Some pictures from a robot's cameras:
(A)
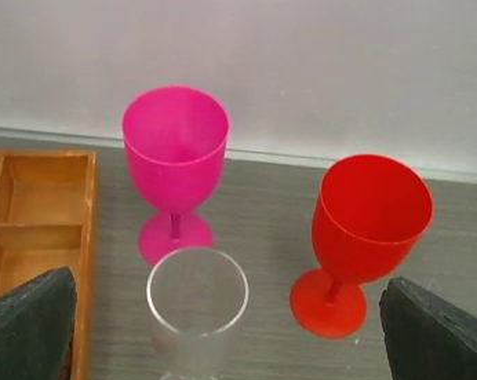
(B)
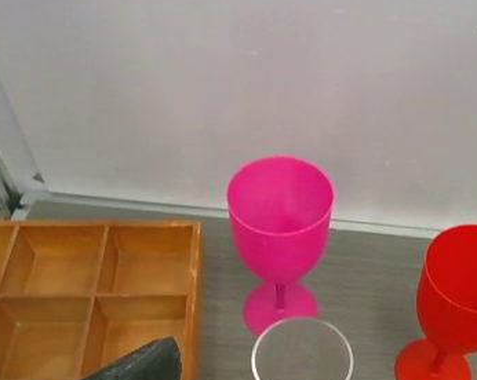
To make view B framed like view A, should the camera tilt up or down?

down

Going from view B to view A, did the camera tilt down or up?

down

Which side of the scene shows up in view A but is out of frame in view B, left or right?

right

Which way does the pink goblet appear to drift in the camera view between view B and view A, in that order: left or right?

left

